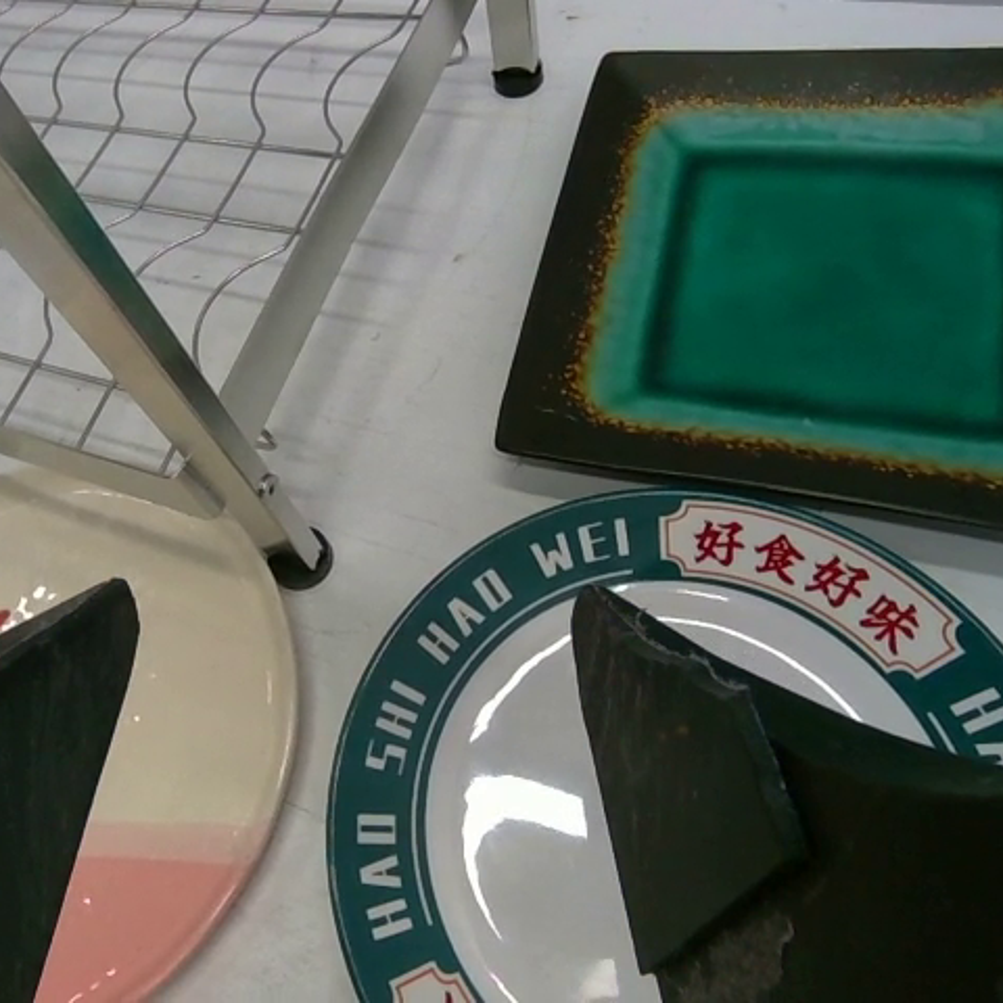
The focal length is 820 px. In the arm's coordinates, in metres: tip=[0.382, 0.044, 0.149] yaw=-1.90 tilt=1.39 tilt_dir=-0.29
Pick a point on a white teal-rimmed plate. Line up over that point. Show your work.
White teal-rimmed plate: at (467, 836)
Spot straight below the gripper: (451, 751)
Error right in the picture ≈ 0.004 m
Error up in the picture ≈ -0.025 m
Picture right, in the arm's axes = (cos(yaw), sin(yaw)) = (cos(-1.90), sin(-1.90)) = (-0.323, -0.946)
Picture up, in the arm's axes = (-sin(yaw), cos(yaw)) = (0.946, -0.323)
Move = error right × picture right + error up × picture up = 0.004 × (-0.323, -0.946) + (-0.025) × (0.946, -0.323) = (-0.025, 0.004) m
Goal = tip + move = (0.382, 0.044) + (-0.025, 0.004) = (0.357, 0.048) m
Distance to move = √((-0.025)² + 0.004²) = 0.025 m
Lined up already (within 0.02 m)? 0.025 ≥ 0.02, so no
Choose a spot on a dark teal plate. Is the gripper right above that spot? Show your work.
Dark teal plate: at (792, 293)
Spot straight below the gripper: (451, 751)
Error right in the picture ≈ 0.132 m
Error up in the picture ≈ 0.156 m
Picture right, in the arm's axes = (cos(yaw), sin(yaw)) = (cos(-1.90), sin(-1.90)) = (-0.323, -0.946)
Picture up, in the arm's axes = (-sin(yaw), cos(yaw)) = (0.946, -0.323)
Move = error right × picture right + error up × picture up = 0.132 × (-0.323, -0.946) + 0.156 × (0.946, -0.323) = (0.105, -0.175) m
Goal = tip + move = (0.382, 0.044) + (0.105, -0.175) = (0.487, -0.131) m
Distance to move = √(0.105² + (-0.175)²) = 0.204 m
Lined up (within 0.02 m)? 0.204 ≥ 0.02, so no
